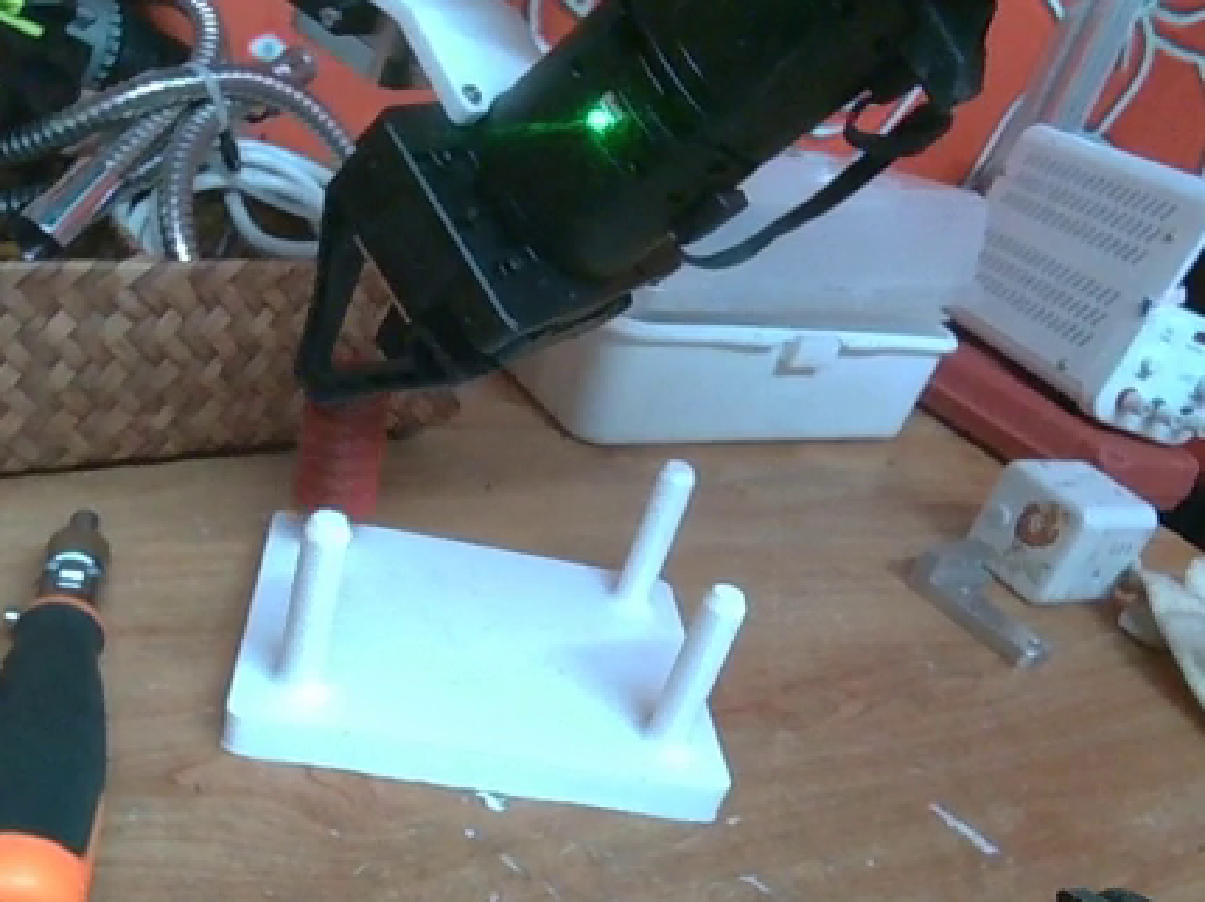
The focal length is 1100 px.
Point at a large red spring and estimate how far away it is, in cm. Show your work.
Position in the image: (340, 458)
Endpoints: (297, 449), (381, 459)
Apparent span = √((381 - 297)² + (459 - 449)²) = 85 px
Physical span ≈ 2.9 cm
Distance from the camera = focal length · physical span / apparent span = 1100 · 2.9 / 85 = 37.5 cm
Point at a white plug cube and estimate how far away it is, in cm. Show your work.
Position in the image: (1063, 528)
Endpoints: (995, 489), (1120, 574)
Apparent span = √((1120 - 995)² + (574 - 489)²) = 151 px
Physical span ≈ 7.5 cm
Distance from the camera = focal length · physical span / apparent span = 1100 · 7.5 / 151 = 54.6 cm
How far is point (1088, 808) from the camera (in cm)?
41.3
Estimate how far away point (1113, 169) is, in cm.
68.2
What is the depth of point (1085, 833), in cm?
39.8
